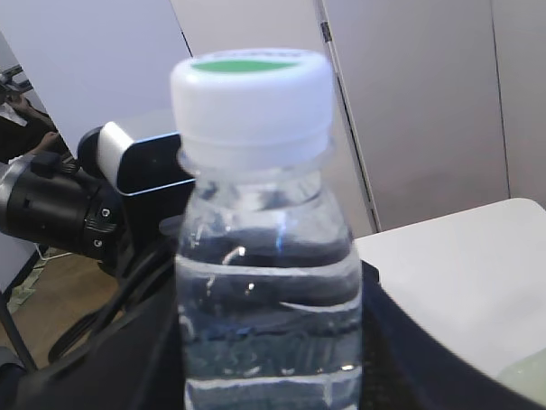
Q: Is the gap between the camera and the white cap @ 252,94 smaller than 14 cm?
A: Yep.
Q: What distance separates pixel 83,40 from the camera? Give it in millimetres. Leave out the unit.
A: 1113
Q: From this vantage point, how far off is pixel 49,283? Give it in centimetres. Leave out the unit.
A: 270.6
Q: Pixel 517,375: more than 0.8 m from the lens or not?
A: Nope.
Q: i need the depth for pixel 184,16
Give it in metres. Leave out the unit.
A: 1.088
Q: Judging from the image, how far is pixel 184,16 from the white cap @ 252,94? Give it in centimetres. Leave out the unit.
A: 112.4
